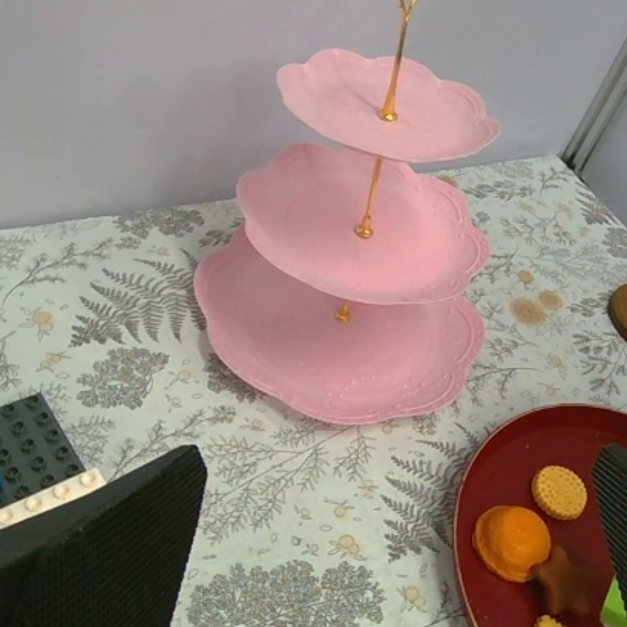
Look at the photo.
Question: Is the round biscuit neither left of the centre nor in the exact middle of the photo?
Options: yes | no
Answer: yes

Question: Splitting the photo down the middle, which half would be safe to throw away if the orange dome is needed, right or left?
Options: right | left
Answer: left

